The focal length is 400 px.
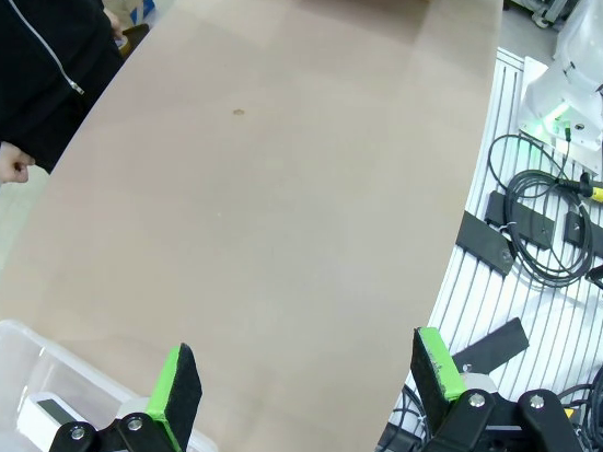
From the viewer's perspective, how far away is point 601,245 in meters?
0.655

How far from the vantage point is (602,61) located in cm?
51.5

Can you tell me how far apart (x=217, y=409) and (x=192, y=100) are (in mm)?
448

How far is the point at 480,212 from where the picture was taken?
2.236 feet

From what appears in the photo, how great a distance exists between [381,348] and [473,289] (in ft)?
0.874

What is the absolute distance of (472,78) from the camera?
0.602m

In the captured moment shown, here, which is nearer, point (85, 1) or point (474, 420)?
point (474, 420)

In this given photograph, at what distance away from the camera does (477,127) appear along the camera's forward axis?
573 mm

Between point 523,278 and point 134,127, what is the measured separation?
0.717 m

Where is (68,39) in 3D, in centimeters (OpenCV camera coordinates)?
(-40.3, -33.0, 55.5)

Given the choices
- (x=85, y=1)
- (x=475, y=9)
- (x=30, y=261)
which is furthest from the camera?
(x=475, y=9)

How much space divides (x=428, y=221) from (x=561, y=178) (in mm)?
402

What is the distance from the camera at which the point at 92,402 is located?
1.459 ft

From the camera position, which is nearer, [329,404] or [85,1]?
[329,404]

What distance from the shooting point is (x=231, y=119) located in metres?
0.566

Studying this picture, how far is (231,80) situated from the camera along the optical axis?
58.9 cm

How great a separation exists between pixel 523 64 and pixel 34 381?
1.163 metres

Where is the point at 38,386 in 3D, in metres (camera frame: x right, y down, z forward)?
(-0.371, 0.228, 0.442)

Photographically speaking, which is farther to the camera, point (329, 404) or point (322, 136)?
point (322, 136)

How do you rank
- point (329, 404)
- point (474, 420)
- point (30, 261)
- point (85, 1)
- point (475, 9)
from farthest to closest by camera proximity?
point (475, 9) > point (85, 1) > point (30, 261) > point (329, 404) > point (474, 420)

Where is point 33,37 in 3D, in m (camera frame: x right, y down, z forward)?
(-0.437, -0.315, 0.493)

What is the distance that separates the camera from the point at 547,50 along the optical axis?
1.798 meters

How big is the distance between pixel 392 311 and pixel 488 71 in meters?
0.452
